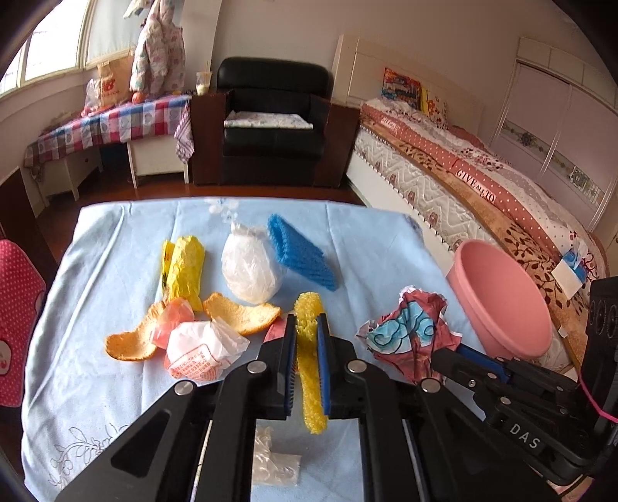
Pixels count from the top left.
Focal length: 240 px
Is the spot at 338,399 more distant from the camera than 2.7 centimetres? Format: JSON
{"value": true}

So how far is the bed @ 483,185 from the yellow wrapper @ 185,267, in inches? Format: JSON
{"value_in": 33.4}

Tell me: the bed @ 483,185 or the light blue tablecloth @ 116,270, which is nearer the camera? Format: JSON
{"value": "light blue tablecloth"}

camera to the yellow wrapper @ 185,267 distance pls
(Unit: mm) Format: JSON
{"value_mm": 212}

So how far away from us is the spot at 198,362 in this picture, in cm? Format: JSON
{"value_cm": 14.0}

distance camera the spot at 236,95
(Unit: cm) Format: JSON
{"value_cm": 126.4}

